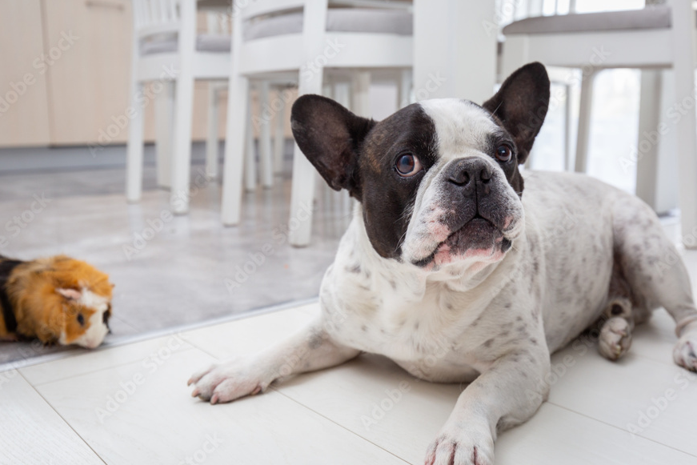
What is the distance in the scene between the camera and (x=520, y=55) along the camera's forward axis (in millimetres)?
2754

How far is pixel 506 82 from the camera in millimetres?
1377

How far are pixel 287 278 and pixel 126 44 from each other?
4274mm

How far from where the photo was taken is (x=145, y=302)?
2.02 metres

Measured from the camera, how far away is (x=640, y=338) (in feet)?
5.65

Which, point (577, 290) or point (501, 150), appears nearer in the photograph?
point (501, 150)

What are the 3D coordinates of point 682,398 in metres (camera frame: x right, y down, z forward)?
(0.71, 0.35, 1.35)

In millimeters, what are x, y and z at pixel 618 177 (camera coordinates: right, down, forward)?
(2116, -432, 4990)

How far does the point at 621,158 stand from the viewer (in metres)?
5.61

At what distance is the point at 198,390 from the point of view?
132 cm

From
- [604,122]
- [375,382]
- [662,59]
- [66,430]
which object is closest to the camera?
[66,430]

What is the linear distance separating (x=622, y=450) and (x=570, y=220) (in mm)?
639

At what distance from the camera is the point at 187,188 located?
375cm

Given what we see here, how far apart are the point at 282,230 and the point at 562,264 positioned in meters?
1.93

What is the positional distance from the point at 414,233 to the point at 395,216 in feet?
0.34

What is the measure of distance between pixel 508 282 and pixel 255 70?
2.08 m

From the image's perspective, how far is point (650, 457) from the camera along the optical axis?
3.63ft

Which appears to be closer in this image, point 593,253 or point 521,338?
point 521,338

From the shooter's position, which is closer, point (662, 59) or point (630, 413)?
point (630, 413)

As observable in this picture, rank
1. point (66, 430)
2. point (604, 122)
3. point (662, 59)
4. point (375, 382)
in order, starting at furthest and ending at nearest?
1. point (604, 122)
2. point (662, 59)
3. point (375, 382)
4. point (66, 430)

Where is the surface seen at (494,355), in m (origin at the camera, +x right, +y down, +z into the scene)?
(0.30, 0.25, 1.29)

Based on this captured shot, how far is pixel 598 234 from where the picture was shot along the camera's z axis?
1.68 m

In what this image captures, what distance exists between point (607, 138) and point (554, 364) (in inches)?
226
